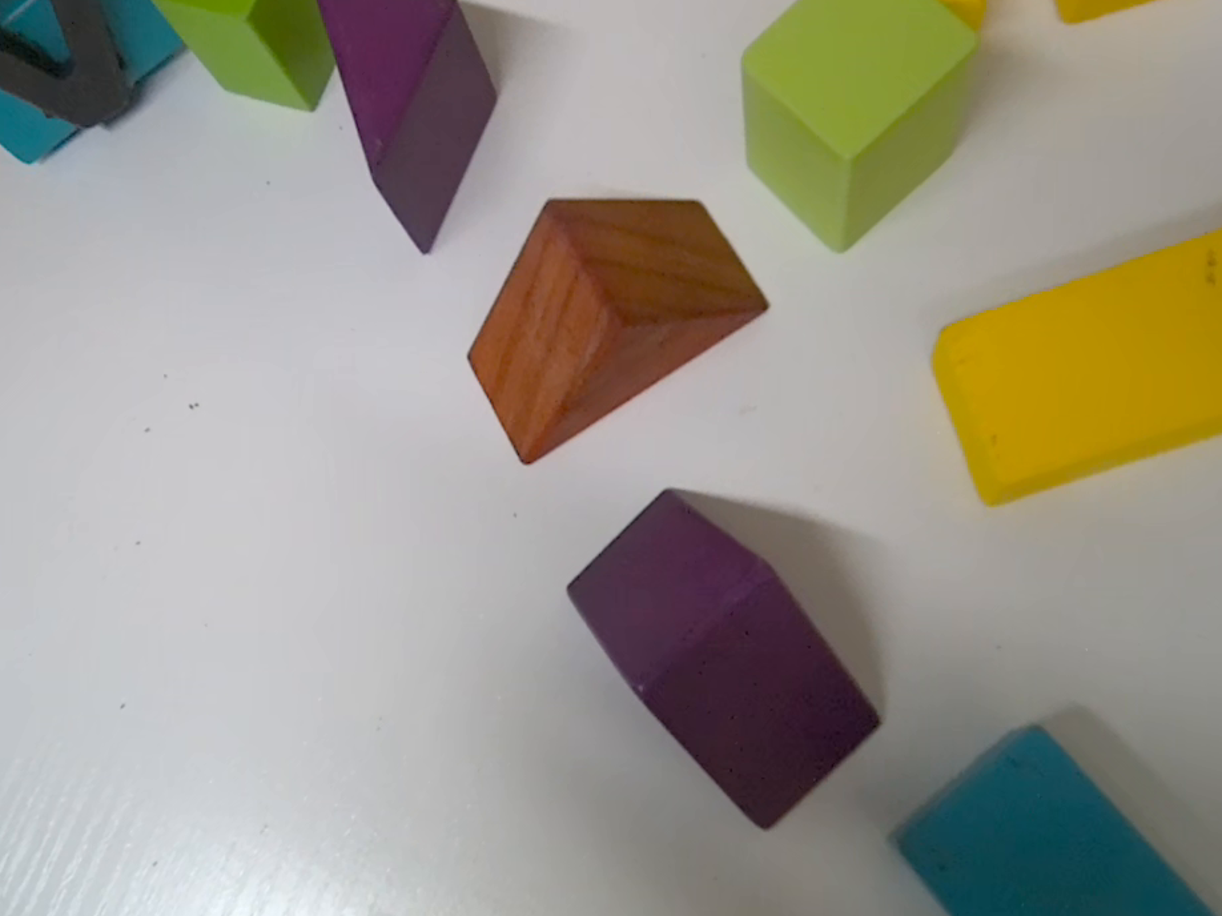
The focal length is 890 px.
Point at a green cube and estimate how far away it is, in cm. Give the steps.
Position in the image: (855, 73)
Edges: (781, 16), (931, 172)
Size in the image = sqrt((931 - 781)**2 + (172 - 16)**2) = 216 px
Actual size ~ 4.0 cm
Depth = focal length * actual size / size in the image = 890 * 4.0 / 216 = 16.5 cm
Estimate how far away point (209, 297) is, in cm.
22.0
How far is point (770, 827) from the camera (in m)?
0.164
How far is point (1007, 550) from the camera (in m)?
0.164
